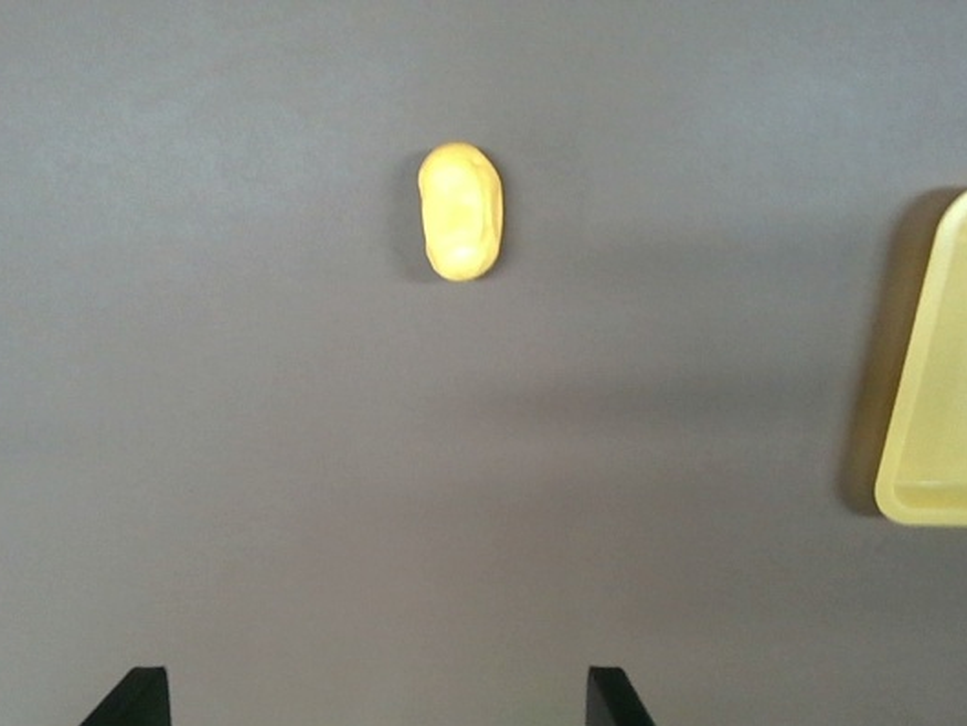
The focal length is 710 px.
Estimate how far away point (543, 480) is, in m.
0.591
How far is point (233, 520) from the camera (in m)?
0.616
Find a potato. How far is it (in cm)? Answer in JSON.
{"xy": [461, 213], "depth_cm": 46.3}
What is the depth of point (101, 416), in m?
0.590
